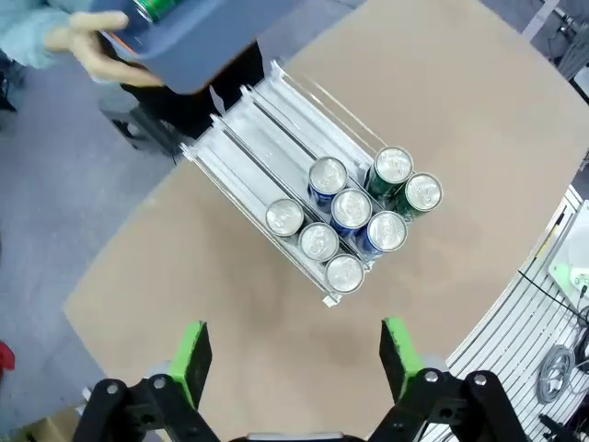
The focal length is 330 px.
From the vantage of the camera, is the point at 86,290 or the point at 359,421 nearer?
the point at 359,421

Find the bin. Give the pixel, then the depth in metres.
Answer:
[198, 42], 0.302 metres

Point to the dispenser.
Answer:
[304, 198]

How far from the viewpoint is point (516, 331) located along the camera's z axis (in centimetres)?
62.4

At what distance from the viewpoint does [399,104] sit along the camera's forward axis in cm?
57.1

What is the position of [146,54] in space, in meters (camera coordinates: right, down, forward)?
(-0.145, -0.164, 0.272)

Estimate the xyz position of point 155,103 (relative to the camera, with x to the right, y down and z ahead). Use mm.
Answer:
(-335, -287, 712)

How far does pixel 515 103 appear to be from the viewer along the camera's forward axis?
21.85 inches

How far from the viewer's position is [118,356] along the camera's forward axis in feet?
1.810

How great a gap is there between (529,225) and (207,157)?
624 millimetres

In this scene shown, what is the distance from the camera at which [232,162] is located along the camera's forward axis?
1.902 ft

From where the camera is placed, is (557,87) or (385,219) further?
(557,87)

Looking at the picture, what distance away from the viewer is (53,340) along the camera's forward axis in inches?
56.88

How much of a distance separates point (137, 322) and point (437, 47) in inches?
31.99

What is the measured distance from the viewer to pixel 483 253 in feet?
1.731

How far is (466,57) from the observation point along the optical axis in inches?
22.59

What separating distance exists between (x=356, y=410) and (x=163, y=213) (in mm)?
498

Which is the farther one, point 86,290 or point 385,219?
point 86,290

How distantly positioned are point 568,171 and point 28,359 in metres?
2.579
